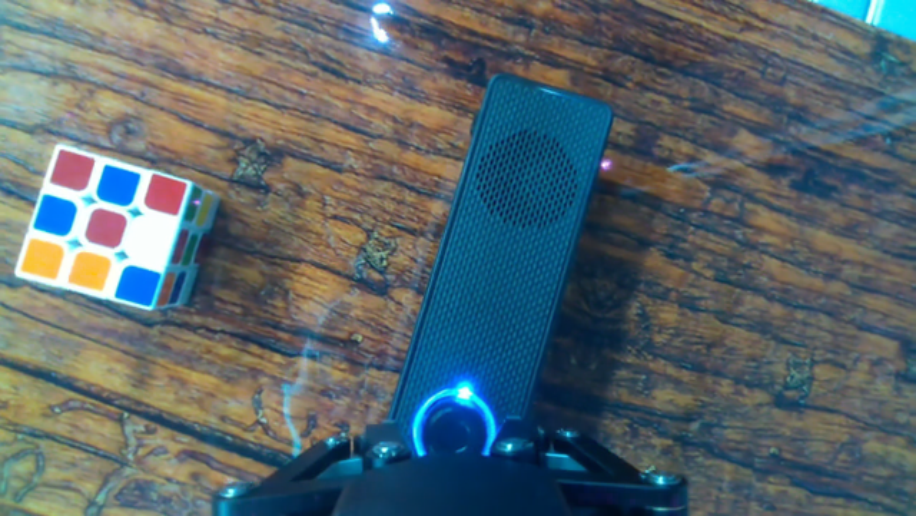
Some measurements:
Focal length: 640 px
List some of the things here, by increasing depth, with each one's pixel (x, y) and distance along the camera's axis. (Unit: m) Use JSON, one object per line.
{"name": "rubik's cube", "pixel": [100, 227], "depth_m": 0.264}
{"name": "black rectangular speaker", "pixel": [483, 331], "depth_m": 0.284}

